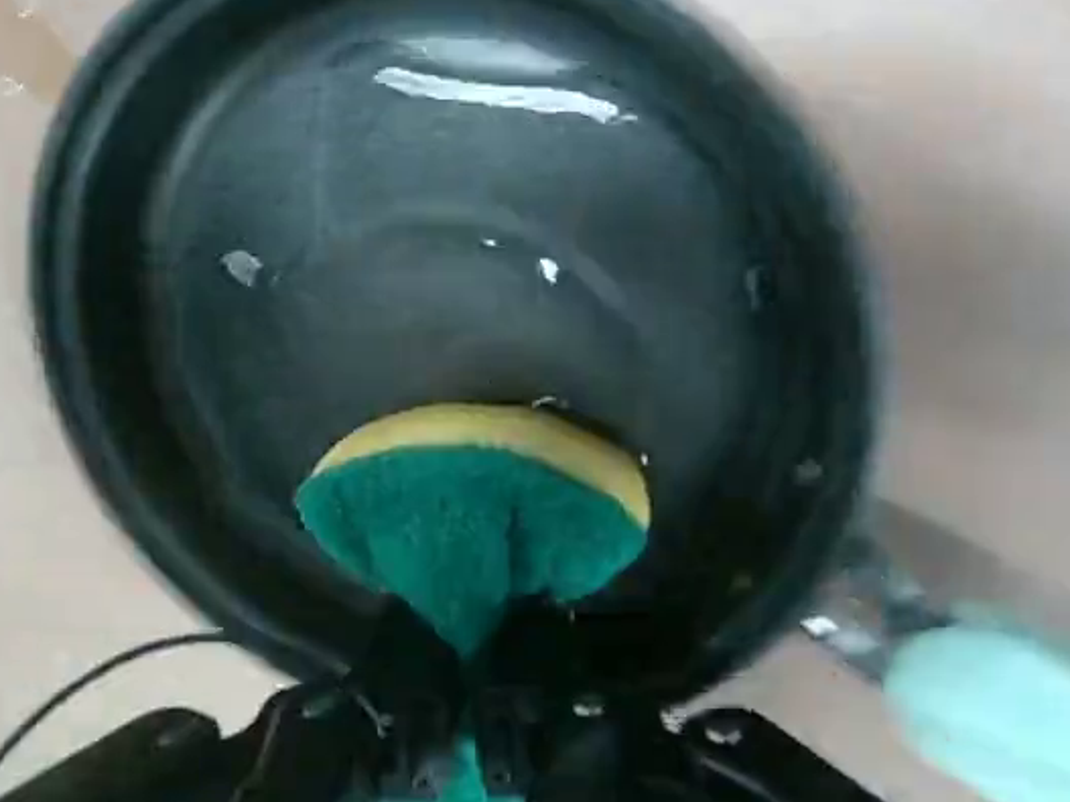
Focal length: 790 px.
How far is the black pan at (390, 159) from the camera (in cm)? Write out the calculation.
Physical size ~ 15.9 cm
Opposite edges: (33, 277), (867, 313)
Apparent size = sqrt((867 - 33)**2 + (313 - 277)**2) = 835 px
Depth = focal length * physical size / apparent size = 790 * 15.9 / 835 = 15.0 cm
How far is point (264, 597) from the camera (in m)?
0.18
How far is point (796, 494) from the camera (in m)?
0.14
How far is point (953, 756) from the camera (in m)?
0.13
